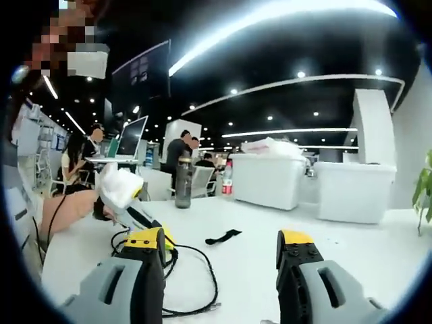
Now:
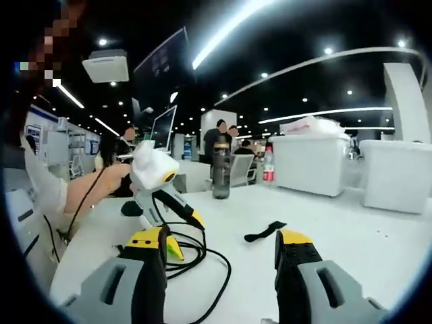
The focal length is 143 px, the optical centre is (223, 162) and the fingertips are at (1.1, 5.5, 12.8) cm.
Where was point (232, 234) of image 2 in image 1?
[195, 238]
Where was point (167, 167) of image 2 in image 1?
[135, 186]
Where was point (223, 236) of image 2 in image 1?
[187, 239]
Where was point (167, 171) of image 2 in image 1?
[135, 189]
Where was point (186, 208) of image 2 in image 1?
[154, 223]
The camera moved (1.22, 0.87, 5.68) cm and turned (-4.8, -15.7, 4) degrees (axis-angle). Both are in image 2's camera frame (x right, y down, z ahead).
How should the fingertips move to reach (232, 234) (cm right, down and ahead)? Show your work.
Same point in image 1: (195, 238)
Lens distortion: too large to triangulate
Depth by eye ≈ 29.1 cm
Right of the camera ≈ 2.0 cm
Down from the camera ≈ 16.2 cm
From the fingertips = (right, down, depth) − fingertips = (2.0, 16.2, 29.1) − (1.1, 5.5, 12.8) = (0.9, 10.7, 16.3) cm
If I closed now, would that point be between the fingertips? no
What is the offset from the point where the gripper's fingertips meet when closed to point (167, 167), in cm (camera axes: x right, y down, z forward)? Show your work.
Same point in image 1: (135, 186)
Lens distortion: too large to triangulate
Depth by eye ≈ 22.6 cm
Right of the camera ≈ -9.3 cm
Down from the camera ≈ 0.9 cm
From the fingertips = (right, down, depth) − fingertips = (-9.3, 0.9, 22.6) − (1.1, 5.5, 12.8) = (-10.4, -4.6, 9.8) cm
If I closed now, would that point be between the fingertips? no
